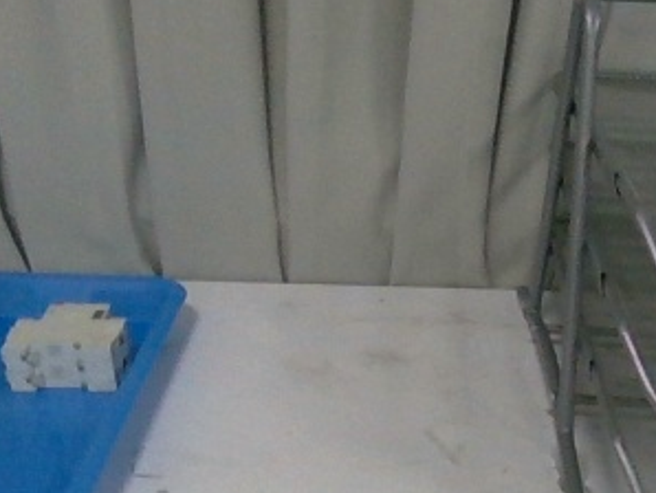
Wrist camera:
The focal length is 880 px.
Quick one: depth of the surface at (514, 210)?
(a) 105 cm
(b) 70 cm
b
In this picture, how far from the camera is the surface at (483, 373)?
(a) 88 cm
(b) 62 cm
b
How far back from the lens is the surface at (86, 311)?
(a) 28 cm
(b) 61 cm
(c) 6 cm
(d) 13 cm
b
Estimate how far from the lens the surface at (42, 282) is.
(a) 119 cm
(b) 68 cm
b
